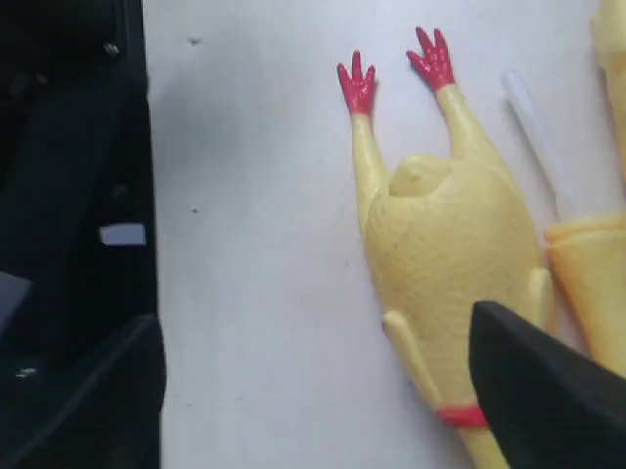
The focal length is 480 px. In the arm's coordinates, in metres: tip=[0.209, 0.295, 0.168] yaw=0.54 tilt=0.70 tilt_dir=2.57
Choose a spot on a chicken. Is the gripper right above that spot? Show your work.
Chicken: pixel (448, 234)
Where the gripper would land: (397, 345)
Gap right in the image ≈ 0.026 m
Gap up in the image ≈ 0.050 m
Image right, in the arm's axes = (cos(yaw), sin(yaw)) = (cos(0.54), sin(0.54)) = (0.858, 0.514)
Image up, in the arm's axes = (-sin(yaw), cos(yaw)) = (-0.514, 0.858)
Move = gap right × image right + gap up × image up = 0.026 × (0.858, 0.514) + 0.050 × (-0.514, 0.858) = (-0.003, 0.056) m
Target = tip + move = (0.209, 0.295) + (-0.003, 0.056) = (0.206, 0.351) m
Distance to move = √((-0.003)² + 0.056²) = 0.056 m
Lined up (within 0.02 m)? 0.056 ≥ 0.02, so no
